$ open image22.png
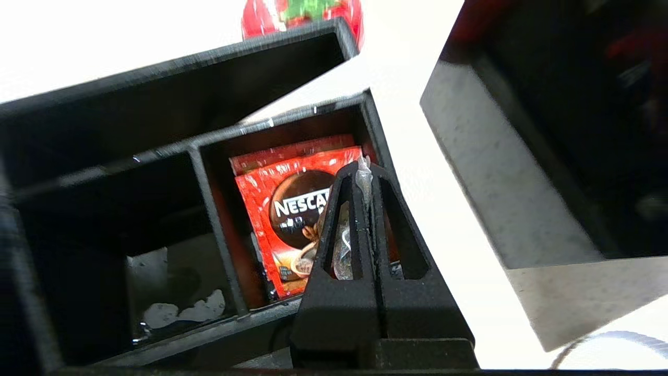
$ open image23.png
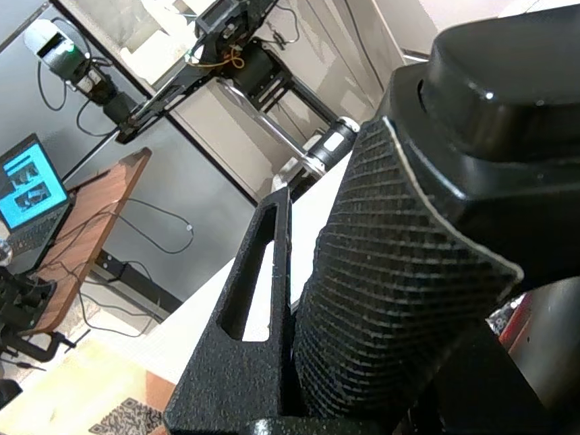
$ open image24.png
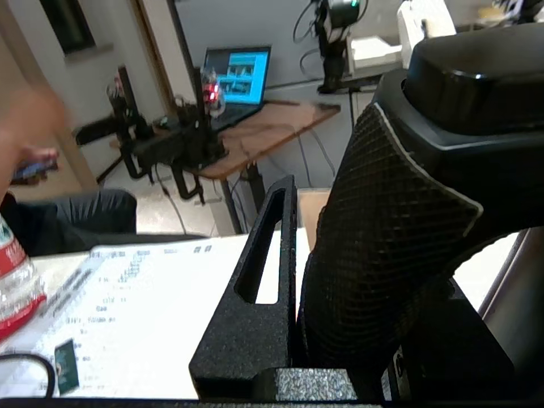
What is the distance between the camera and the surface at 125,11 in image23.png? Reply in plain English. 166.7 centimeters from the camera.
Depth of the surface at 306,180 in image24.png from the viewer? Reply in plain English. Close to 178.5 centimeters.
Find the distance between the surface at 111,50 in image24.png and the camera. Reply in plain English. About 331.3 centimeters.
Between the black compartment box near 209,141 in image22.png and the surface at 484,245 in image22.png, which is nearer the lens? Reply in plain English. That's the black compartment box near 209,141 in image22.png.
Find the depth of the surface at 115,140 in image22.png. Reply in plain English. The surface at 115,140 in image22.png sits about 17.3 centimeters away.
